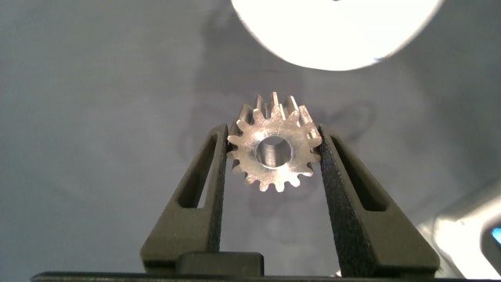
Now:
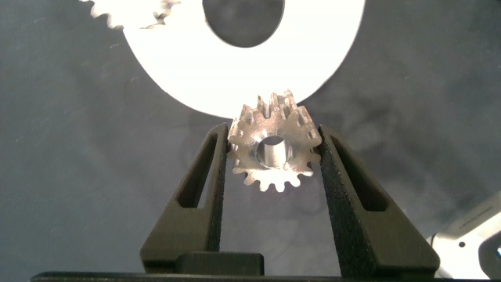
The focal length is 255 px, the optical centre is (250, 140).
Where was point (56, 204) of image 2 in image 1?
[116, 136]
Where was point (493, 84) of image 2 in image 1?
out of view
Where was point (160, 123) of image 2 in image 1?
[236, 65]
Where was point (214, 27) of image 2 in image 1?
out of view
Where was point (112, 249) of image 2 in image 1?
[158, 189]
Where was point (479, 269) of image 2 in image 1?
[477, 248]
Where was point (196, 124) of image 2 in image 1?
[268, 70]
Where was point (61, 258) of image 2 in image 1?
[106, 194]
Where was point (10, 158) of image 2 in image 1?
[84, 82]
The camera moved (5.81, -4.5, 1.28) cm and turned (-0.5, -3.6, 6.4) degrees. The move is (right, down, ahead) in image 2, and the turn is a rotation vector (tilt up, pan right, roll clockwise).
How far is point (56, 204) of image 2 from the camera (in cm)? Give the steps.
Match in image 1: (116, 136)
Lens distortion: small
Corrected for the turn = (116, 136) rotated by (0.5, 3.6, -6.4) degrees = (136, 148)
Shift in x = 136 - 56 = 80 px
Pixels from centre = 136 - 250 = -114 px
Depth = (focal length × move right - pixels from centre × move ahead) / shift = (255 × 5.81 - (-114) × 1.28) / 80 = (1481.55 - (-145.92)) / 80 = 1627.47 / 80 = 20.3 cm
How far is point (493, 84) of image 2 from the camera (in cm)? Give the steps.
Match in image 1: out of view, so can't triangulate
Depth ≈ 18.0 cm
